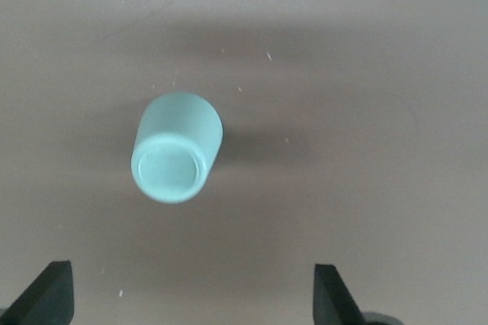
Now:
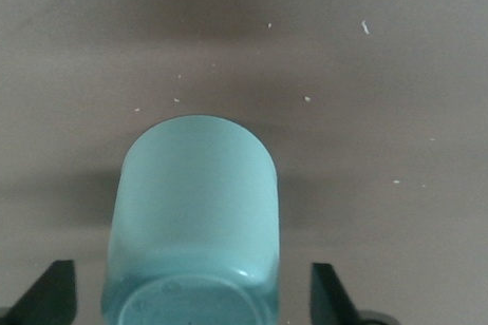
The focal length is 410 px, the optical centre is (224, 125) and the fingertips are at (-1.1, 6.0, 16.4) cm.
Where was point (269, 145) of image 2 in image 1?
[220, 110]
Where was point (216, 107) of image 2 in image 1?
[196, 89]
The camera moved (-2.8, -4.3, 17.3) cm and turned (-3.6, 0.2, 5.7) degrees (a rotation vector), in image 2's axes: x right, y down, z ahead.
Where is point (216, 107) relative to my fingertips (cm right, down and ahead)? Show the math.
Match in image 1: (196, 89)
Lens distortion: small
Without the rotation = (196, 89) rotated by (3.6, -0.2, -5.7) degrees = (190, 66)
Parallax in y = 66 - 107 = -41 px
Pixels from centre = 66 - 125 = -59 px
Depth = (focal length * move down - pixels from centre * move ahead) / parallax = (410 * (-4.3) - (-59) * 17.3) / (-41) = (-1763 - (-1020.7)) / (-41) = -742.3 / (-41) = 18.1 cm
Right of the camera = (x - centre x) * depth / focal length = (216 - 224) * 18.1 / 410 = -0.4 cm
Down from the camera = (y - centre y) * depth / focal length = (107 - 125) * 18.1 / 410 = -0.8 cm
From the fingertips = (right, down, depth) - fingertips = (-0.4, -0.8, 18.1) - (-1.1, 6.0, 16.4) = (0.7, -6.8, 1.7) cm
Between the fingers? no
